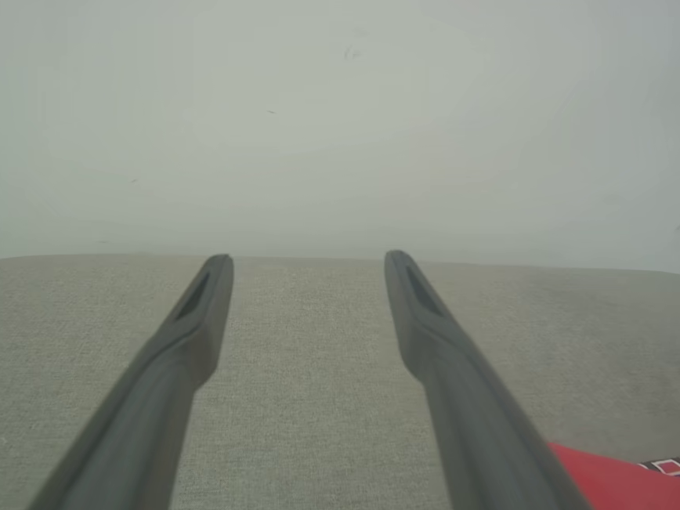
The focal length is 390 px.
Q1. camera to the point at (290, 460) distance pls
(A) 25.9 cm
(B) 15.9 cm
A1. A

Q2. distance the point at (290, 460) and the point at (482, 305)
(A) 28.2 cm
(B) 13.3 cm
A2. A

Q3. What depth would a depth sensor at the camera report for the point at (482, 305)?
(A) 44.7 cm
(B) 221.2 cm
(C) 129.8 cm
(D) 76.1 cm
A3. A

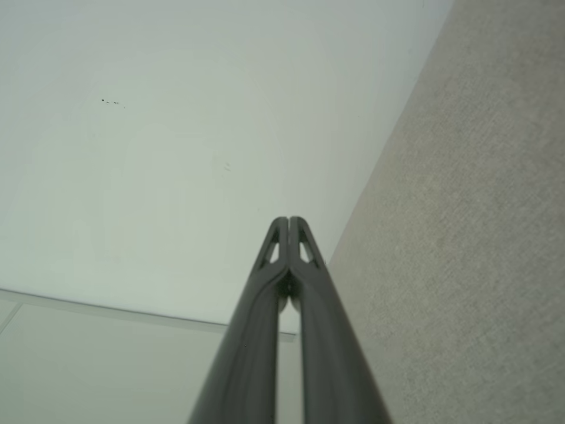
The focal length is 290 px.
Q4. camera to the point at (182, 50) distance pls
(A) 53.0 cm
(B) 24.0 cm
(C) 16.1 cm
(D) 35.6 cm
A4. A

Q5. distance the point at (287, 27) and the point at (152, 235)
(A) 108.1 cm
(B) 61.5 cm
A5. B

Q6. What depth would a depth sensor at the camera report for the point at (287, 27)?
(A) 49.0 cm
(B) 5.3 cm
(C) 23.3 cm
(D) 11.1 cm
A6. A

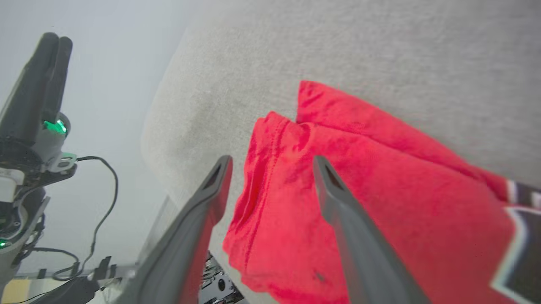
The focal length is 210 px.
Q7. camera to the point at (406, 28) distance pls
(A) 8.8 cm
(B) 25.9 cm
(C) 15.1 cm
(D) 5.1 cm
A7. C

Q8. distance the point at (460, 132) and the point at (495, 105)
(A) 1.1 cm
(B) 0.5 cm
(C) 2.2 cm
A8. C

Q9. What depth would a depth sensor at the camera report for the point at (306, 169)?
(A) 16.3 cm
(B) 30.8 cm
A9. A

